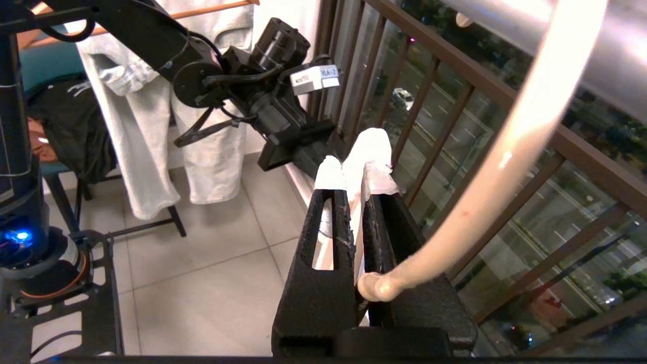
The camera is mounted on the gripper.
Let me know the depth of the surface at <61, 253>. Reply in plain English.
That's 0.417 meters.
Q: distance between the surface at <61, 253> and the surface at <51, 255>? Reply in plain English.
Best guess: 0.010 meters.
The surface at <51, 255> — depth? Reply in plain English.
Its depth is about 0.410 meters.
